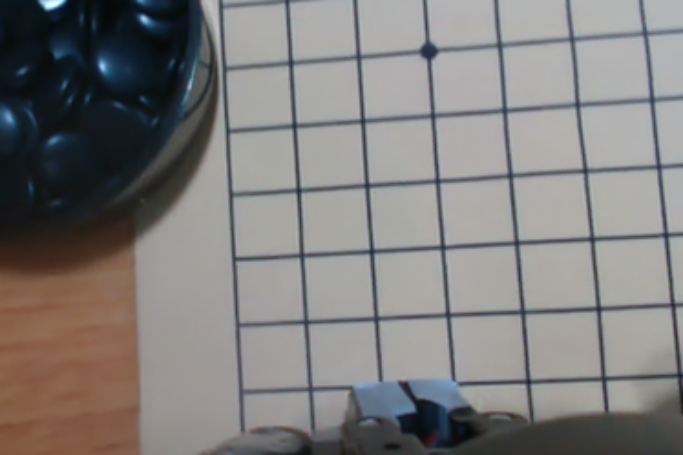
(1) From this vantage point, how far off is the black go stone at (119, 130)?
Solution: Somewhere near 25.5 centimetres.
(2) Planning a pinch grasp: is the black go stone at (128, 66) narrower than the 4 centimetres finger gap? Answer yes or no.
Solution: yes
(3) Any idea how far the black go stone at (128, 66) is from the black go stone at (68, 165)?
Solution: Just about 3.6 centimetres.
